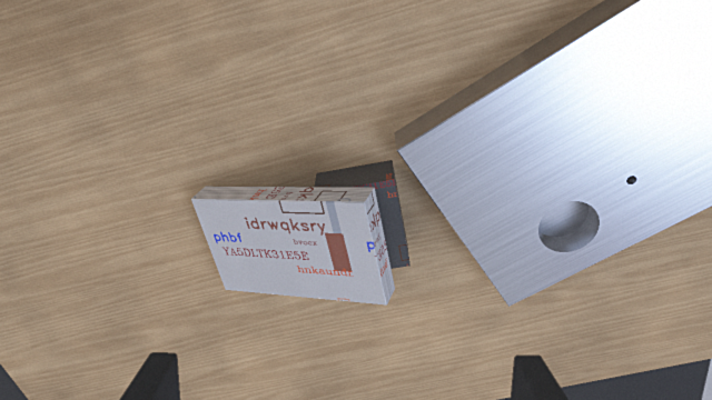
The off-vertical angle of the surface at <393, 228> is 90°.
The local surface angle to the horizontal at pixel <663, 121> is 0°.
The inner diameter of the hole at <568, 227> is 2.9 cm.
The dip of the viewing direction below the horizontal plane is 61°.
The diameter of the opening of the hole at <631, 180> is 0.5 cm.
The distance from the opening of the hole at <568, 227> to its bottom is 1.5 cm.
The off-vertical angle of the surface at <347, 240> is 69°.
